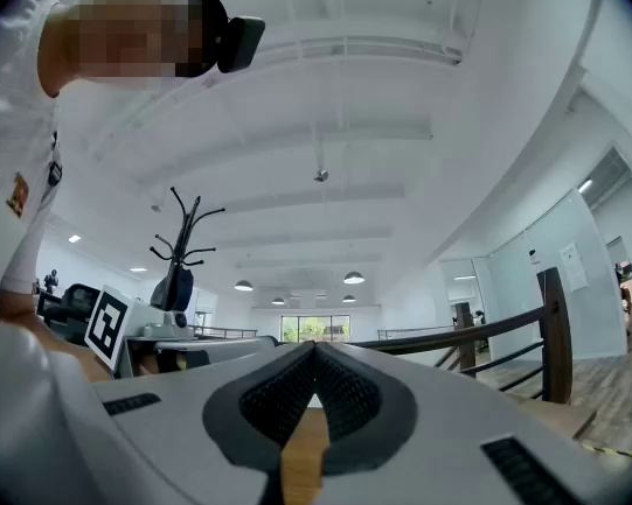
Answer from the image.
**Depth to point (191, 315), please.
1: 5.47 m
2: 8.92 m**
1

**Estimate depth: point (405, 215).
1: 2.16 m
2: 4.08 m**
2

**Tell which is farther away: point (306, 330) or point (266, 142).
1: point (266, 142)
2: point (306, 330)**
2

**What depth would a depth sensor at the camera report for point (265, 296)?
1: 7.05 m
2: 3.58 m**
1

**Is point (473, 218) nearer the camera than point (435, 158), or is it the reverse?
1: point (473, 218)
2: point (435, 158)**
1

